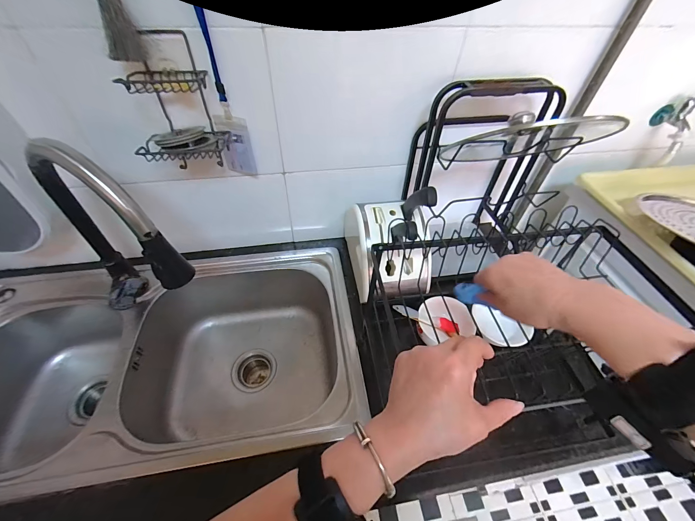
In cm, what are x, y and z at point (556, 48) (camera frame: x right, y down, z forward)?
(45.2, -45.8, 65.0)

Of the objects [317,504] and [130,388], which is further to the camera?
[130,388]

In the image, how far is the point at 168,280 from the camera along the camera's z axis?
471 mm

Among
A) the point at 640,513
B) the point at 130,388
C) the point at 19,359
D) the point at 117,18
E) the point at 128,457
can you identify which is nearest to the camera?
the point at 117,18

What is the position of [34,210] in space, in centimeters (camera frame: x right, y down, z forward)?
(-57.1, -9.0, 54.8)

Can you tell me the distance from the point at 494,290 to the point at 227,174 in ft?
1.839

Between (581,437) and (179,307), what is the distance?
32.75 inches

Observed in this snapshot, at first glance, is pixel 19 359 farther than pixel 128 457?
Yes

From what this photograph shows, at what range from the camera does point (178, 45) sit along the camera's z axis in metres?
0.462

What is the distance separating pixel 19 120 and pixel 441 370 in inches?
30.44

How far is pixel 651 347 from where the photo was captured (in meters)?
0.206

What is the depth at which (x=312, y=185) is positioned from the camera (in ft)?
2.378

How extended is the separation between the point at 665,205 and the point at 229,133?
85.7cm

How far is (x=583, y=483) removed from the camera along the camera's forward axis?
1.123m

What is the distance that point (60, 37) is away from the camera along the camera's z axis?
1.501ft

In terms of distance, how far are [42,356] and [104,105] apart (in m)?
0.587

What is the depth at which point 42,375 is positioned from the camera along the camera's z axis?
2.242 ft

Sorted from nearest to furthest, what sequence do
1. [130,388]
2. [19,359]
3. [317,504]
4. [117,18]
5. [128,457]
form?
[317,504], [117,18], [128,457], [130,388], [19,359]

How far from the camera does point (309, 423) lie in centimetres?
51.9

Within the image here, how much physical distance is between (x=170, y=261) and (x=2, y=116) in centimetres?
39.4

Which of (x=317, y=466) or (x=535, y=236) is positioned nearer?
(x=317, y=466)

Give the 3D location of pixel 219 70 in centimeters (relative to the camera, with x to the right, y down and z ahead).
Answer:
(-20.9, -30.9, 49.0)

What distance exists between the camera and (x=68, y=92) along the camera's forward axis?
0.490 meters
